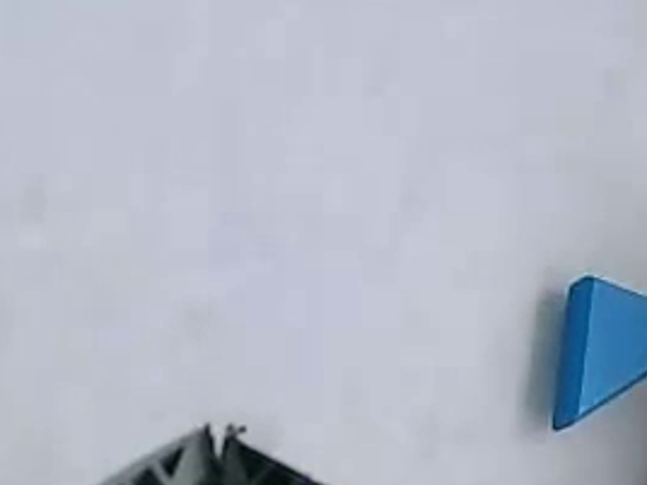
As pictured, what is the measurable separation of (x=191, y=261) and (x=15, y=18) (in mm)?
59

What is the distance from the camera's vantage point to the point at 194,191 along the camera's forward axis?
211 millimetres

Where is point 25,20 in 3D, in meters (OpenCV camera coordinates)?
(-0.058, -0.043, 0.211)

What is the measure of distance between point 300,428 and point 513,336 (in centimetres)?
5.1

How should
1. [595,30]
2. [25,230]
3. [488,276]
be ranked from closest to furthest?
[25,230] → [488,276] → [595,30]

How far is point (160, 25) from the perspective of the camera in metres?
0.221

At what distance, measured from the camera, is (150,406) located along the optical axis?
0.195 m

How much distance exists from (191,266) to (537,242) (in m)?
0.077

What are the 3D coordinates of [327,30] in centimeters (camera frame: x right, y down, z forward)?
(0.1, -4.6, 23.5)

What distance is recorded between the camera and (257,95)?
0.223 meters

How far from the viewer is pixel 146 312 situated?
0.200m

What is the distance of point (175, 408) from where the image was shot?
0.196 meters

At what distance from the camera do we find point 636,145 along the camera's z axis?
255 millimetres

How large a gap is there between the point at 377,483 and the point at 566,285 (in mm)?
63

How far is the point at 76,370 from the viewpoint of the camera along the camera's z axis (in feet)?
0.629

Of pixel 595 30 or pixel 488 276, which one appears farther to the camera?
pixel 595 30

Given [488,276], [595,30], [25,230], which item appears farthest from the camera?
[595,30]

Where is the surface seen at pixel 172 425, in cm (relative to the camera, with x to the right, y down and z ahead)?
(-2.7, 3.3, 19.5)

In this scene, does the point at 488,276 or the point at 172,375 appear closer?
the point at 172,375

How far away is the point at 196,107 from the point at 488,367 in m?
0.079

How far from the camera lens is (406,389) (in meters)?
0.214

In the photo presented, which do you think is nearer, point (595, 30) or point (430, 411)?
point (430, 411)

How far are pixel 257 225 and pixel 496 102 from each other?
66 millimetres
